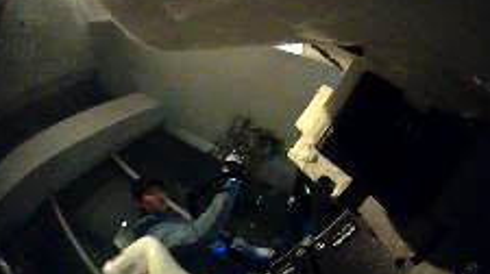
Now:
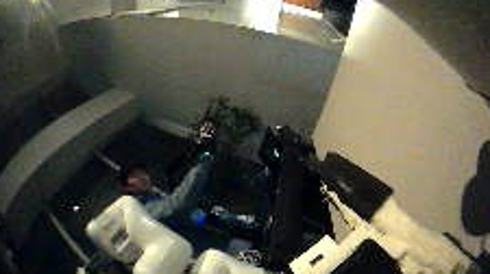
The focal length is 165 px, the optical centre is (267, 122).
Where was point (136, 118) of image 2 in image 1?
[157, 125]
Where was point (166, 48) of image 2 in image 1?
[196, 61]
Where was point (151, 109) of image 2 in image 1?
[174, 119]
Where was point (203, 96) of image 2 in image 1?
[229, 113]
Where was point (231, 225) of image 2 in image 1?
[250, 262]
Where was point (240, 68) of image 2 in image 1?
[270, 89]
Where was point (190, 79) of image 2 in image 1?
[217, 94]
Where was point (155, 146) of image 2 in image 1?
[174, 156]
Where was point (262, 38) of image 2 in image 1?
[295, 60]
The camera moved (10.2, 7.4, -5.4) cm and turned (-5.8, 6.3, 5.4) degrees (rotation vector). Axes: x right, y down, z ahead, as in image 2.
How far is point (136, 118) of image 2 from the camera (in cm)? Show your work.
In image 1: (157, 125)
Lens distortion: too large to triangulate
Depth by eye ≈ 266.9 cm
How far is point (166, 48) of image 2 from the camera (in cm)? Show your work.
In image 1: (196, 61)
Lens distortion: too large to triangulate
Depth by eye ≈ 194.4 cm
